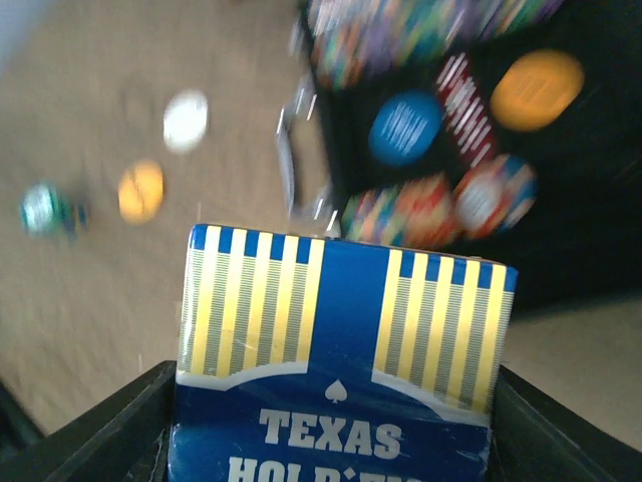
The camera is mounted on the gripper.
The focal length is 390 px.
1. distance from camera to the point at [580, 85]?
[A] 18.1 cm
[B] 26.2 cm
[C] 37.9 cm
[D] 54.8 cm
[B]
2. Okay, the point at [104, 431] versus the point at [367, 36]: which one's closer to the camera?
[A] the point at [367, 36]
[B] the point at [104, 431]
[B]
3. I want to know how far the point at [522, 54] is from the camera.
[A] 7.3 cm
[B] 14.3 cm
[C] 28.3 cm
[D] 55.7 cm
[C]
4. What is the distance between the camera and the point at [209, 270]?
[A] 18.8 cm
[B] 11.8 cm
[C] 7.4 cm
[D] 29.9 cm
[C]
